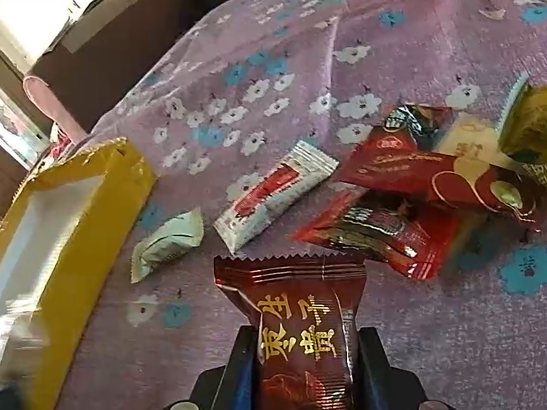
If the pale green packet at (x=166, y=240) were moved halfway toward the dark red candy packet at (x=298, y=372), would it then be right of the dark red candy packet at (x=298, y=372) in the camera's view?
No.
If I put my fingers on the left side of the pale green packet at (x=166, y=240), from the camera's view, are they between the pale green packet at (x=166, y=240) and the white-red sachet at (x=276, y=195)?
No.
